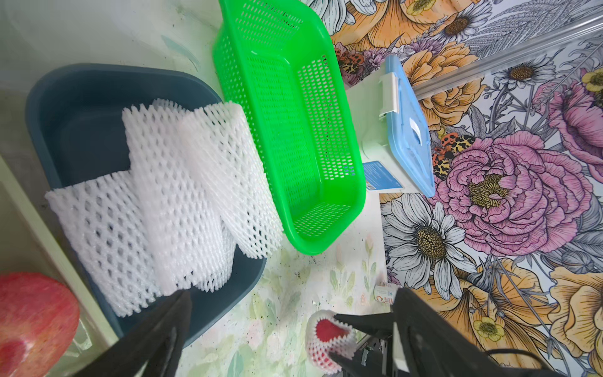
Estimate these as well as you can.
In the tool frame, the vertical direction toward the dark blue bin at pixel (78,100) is up.
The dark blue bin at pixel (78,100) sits 0.251 m from the gripper's fingertips.
